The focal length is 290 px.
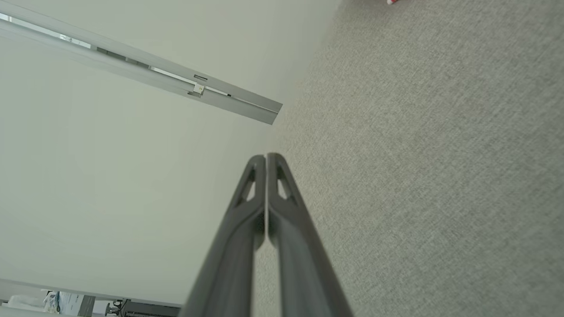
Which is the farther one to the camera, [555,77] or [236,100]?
[236,100]

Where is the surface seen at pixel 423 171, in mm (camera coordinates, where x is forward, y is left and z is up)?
(187, -87, -8)

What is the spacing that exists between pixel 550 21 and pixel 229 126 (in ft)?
2.48

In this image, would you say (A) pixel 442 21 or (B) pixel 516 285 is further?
(A) pixel 442 21

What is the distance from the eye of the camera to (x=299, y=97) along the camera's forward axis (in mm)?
395

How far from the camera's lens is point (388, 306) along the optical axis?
0.613 ft

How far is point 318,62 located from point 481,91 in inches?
9.11

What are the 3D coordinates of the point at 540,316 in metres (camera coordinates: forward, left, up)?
(0.126, -0.105, -0.064)

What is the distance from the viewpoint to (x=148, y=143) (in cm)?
83.0

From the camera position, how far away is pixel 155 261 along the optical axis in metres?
1.15

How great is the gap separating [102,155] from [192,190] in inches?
11.77

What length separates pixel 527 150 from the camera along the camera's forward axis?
5.56 inches

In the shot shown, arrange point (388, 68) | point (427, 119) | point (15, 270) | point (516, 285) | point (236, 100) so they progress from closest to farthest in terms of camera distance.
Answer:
point (516, 285)
point (427, 119)
point (388, 68)
point (236, 100)
point (15, 270)

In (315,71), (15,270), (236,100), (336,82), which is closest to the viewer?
(336,82)

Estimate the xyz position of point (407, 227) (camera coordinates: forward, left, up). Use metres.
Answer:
(0.188, -0.076, -0.042)

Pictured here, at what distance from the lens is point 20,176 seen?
0.82 m

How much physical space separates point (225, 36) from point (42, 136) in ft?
1.95

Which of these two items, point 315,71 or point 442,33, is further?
point 315,71

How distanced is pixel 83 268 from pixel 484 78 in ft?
4.58

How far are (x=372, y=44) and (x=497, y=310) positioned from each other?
0.21m

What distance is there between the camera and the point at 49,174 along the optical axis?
2.727 feet

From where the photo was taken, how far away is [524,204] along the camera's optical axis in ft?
0.46

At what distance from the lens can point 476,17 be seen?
17.9 cm
